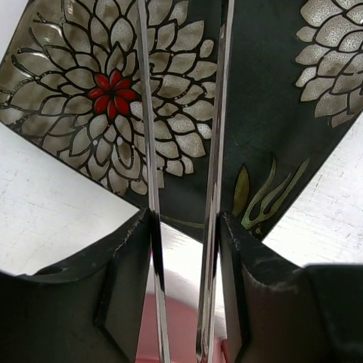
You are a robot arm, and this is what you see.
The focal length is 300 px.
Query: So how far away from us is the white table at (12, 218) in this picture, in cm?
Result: 21.8
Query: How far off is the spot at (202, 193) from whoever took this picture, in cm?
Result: 20.5
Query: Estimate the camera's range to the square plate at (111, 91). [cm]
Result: 18.9
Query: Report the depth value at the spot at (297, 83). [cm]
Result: 19.1
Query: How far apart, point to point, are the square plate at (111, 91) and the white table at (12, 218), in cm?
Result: 11.8
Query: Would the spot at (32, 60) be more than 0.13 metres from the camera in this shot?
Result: Yes.
